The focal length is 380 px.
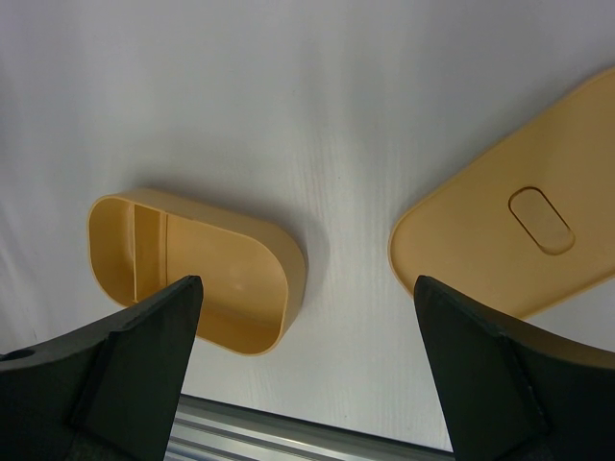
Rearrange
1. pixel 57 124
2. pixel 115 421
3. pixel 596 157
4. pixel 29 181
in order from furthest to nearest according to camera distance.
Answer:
pixel 29 181 > pixel 57 124 > pixel 596 157 > pixel 115 421

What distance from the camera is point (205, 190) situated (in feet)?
1.022

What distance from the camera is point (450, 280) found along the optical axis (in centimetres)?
25.5

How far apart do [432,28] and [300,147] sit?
0.365 feet

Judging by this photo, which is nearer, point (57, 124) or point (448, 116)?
point (448, 116)

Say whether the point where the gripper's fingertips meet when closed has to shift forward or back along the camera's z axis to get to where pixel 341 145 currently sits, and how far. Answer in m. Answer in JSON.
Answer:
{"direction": "forward", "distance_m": 0.110}

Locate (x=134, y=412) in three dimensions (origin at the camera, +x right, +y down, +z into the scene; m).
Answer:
(-0.044, 0.044, 0.093)

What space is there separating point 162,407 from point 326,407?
0.254m

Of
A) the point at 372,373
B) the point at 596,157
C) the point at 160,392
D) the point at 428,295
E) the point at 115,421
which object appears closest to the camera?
the point at 115,421

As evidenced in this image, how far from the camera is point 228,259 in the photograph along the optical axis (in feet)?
1.057

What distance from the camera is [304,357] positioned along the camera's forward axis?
12.88 inches

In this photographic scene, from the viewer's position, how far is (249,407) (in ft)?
1.217

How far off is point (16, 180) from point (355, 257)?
1.224ft

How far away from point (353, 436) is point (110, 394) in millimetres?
308

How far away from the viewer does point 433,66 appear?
225 millimetres

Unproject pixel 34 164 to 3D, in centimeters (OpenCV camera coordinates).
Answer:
(-28.2, -7.1, 37.9)

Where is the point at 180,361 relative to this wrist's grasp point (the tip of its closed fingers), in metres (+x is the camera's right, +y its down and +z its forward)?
(-0.042, 0.023, -0.024)

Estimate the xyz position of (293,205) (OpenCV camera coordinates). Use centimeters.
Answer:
(-1.4, -2.2, 28.6)

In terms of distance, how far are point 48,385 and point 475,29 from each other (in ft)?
0.814

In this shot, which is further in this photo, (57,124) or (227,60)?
(57,124)

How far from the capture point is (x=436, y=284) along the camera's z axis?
12.9 centimetres

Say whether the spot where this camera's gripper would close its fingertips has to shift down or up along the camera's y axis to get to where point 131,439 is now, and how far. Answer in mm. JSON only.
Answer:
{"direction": "down", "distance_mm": 31}

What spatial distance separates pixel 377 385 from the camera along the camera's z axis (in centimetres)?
30.9

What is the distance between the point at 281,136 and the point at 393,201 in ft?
0.305

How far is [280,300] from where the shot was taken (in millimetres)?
315

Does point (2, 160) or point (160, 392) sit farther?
point (2, 160)

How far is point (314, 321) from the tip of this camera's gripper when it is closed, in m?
0.171
